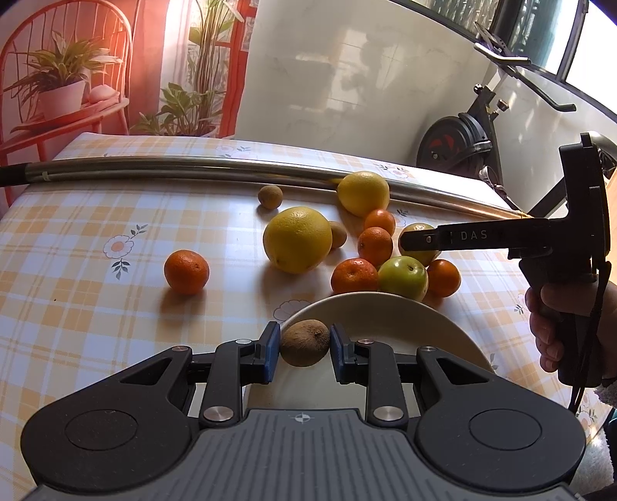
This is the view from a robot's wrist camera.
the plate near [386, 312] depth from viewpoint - 22.2cm
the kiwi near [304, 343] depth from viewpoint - 13.4cm
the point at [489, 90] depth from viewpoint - 89.6cm
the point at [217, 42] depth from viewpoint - 75.3cm
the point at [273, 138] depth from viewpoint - 137.1cm
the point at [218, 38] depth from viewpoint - 74.3cm
